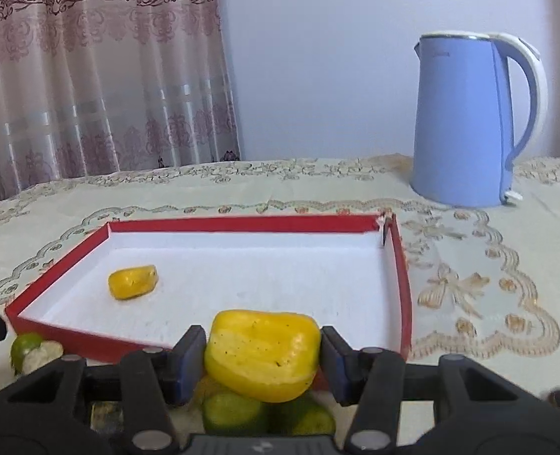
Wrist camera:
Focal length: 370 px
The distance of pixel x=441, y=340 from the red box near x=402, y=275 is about 5.9 cm.
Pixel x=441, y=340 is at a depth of 23.9 cm.
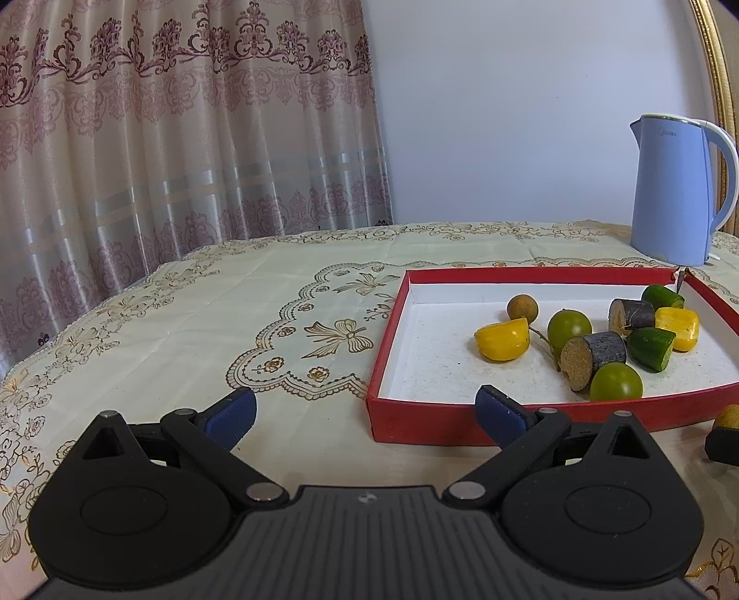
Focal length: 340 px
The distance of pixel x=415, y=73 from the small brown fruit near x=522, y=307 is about 122.7 cm.
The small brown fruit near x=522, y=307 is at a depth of 26.4 cm.
